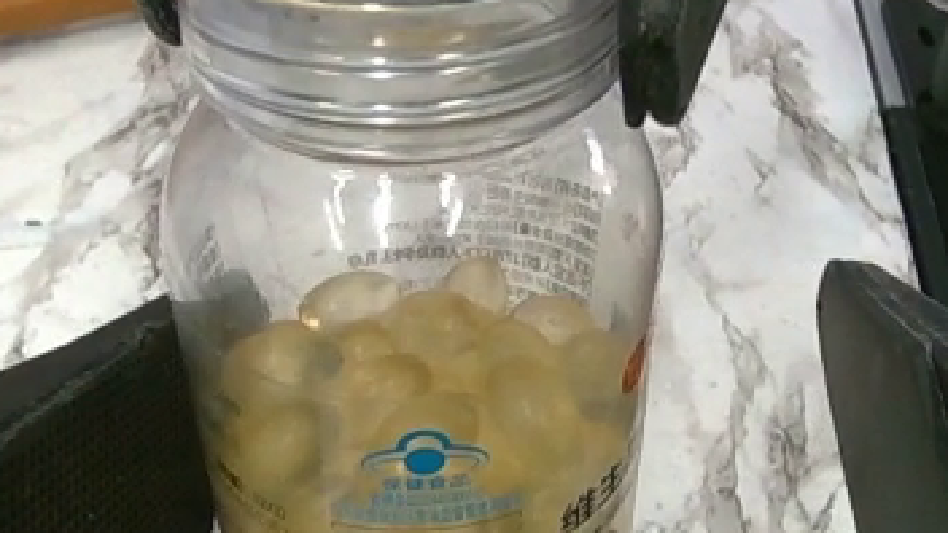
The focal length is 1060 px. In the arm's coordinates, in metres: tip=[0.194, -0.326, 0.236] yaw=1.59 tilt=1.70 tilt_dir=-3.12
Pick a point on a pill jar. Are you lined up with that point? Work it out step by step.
Pill jar: at (416, 386)
Where the gripper would land, going straight down: (537, 287)
Offset right in the image ≈ -0.009 m
Offset up in the image ≈ -0.043 m
Image right, in the arm's axes = (cos(yaw), sin(yaw)) = (cos(1.59), sin(1.59)) = (-0.019, 1.000)
Image up, in the arm's axes = (-sin(yaw), cos(yaw)) = (-1.000, -0.019)
Move = offset right × image right + offset up × image up = -0.009 × (-0.019, 1.000) + (-0.043) × (-1.000, -0.019) = (0.043, -0.008) m
New position = tip + move = (0.194, -0.326) + (0.043, -0.008) = (0.237, -0.334) m
Length of the move = √(0.043² + (-0.008)²) = 0.044 m
Lined up (within 0.02 m)? 0.044 ≥ 0.02, so no
